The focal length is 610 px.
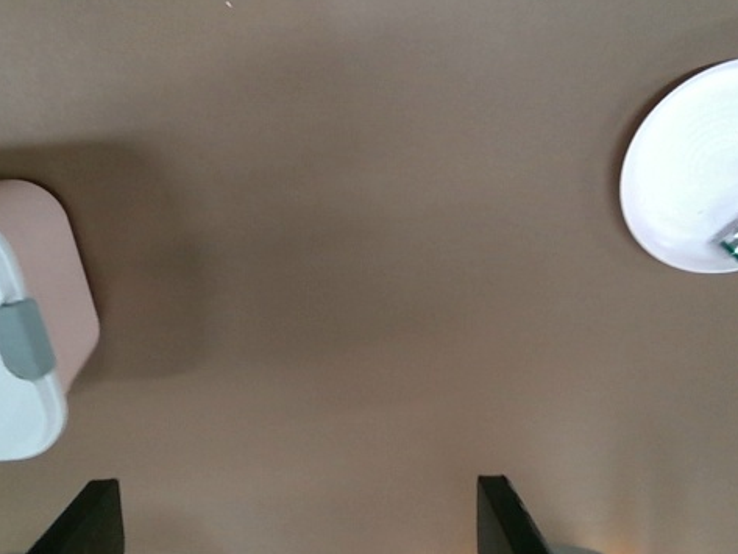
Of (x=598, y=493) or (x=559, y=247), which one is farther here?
(x=598, y=493)

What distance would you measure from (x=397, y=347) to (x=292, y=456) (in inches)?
7.39

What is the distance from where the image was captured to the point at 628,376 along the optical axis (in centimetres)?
62.4

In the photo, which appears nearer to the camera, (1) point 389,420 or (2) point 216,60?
(2) point 216,60

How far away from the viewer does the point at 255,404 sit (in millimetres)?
655

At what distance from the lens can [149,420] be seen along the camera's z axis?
2.200 feet

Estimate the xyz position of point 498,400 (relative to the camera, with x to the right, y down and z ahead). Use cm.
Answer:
(13.5, 12.9, 64.1)

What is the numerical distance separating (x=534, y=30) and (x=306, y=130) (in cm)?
20.5

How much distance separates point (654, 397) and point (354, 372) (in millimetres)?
309

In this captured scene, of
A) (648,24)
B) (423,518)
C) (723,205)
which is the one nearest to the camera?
(648,24)

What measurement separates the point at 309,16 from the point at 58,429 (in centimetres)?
40.1

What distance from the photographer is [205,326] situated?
616mm

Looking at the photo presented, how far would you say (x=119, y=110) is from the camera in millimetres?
525

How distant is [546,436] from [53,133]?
0.580m

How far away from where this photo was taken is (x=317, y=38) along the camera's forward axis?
49.7cm

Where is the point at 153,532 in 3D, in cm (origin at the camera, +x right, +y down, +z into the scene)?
(-27.1, 32.1, 74.5)

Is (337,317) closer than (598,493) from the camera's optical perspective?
Yes

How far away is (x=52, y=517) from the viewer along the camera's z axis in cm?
74.1

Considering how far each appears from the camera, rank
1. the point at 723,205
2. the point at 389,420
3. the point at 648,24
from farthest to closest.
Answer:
the point at 389,420, the point at 723,205, the point at 648,24

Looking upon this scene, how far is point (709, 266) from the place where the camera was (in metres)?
0.557

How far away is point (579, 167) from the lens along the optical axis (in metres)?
0.537

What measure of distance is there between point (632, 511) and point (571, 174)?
1.341ft

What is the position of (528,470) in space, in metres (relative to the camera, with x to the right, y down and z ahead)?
(0.176, 0.215, 0.680)
